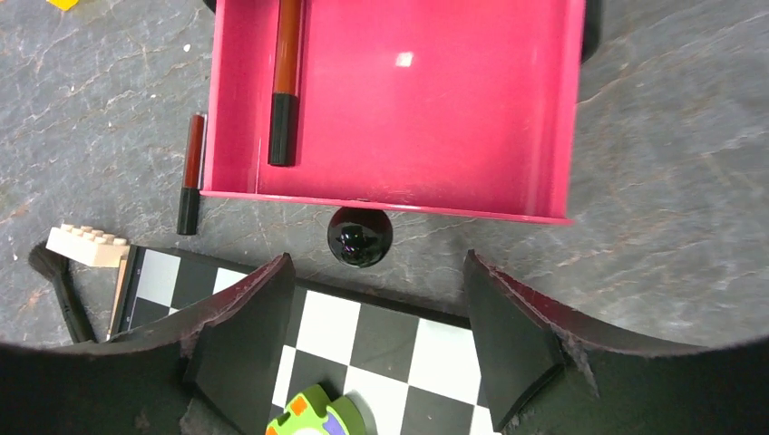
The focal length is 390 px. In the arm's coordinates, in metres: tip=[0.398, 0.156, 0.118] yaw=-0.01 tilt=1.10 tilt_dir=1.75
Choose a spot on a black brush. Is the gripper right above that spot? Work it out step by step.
Black brush: at (46, 262)
Where the gripper would land: (439, 273)
Offset right in the picture ≈ -0.367 m
Offset up in the picture ≈ 0.013 m
Picture right, in the arm's axes = (cos(yaw), sin(yaw)) = (cos(-0.01), sin(-0.01)) = (1.000, -0.010)
Picture up, in the arm's axes = (-sin(yaw), cos(yaw)) = (0.010, 1.000)
Move = offset right × picture right + offset up × picture up = -0.367 × (1.000, -0.010) + 0.013 × (0.010, 1.000) = (-0.367, 0.017) m
Target = tip + move = (0.398, 0.156) + (-0.367, 0.017) = (0.031, 0.173) m
Distance to move = √((-0.367)² + 0.017²) = 0.367 m
Lined up (within 0.02 m)? 0.367 ≥ 0.02, so no
